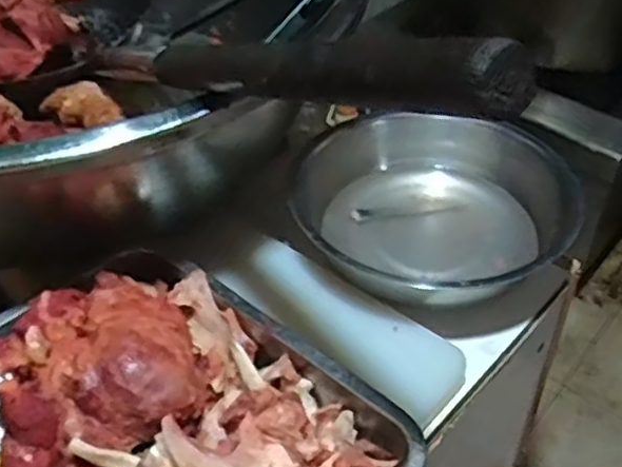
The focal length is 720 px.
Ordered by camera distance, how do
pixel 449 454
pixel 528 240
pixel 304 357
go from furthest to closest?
1. pixel 449 454
2. pixel 528 240
3. pixel 304 357

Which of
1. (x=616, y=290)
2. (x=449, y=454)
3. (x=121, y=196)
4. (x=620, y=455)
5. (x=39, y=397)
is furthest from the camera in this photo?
(x=616, y=290)

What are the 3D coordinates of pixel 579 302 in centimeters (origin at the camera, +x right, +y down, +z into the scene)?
(66.3, 16.9, 171.2)

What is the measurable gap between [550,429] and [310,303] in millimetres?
990

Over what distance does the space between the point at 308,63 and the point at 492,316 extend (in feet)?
1.378

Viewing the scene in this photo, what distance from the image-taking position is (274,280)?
69.1 cm

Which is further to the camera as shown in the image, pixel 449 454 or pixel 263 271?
pixel 449 454

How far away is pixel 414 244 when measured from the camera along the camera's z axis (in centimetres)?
75.9

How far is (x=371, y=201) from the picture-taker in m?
0.802

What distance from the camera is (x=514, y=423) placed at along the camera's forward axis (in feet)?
3.198

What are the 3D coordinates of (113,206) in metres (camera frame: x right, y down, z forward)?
(-0.174, -0.024, 0.657)

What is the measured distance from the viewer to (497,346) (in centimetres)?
66.7

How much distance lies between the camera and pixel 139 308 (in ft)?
1.876

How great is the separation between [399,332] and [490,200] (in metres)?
0.239

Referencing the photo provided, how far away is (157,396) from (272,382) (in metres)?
0.090

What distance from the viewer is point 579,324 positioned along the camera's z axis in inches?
65.62

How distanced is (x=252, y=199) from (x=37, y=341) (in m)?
0.357

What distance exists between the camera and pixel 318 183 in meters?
0.728

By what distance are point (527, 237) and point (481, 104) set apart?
48.4cm

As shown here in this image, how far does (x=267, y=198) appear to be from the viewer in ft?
2.701

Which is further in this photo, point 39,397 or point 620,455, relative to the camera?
point 620,455

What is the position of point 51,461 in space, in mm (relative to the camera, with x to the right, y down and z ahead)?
(-176, 155, 499)

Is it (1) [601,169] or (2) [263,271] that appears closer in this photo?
(2) [263,271]
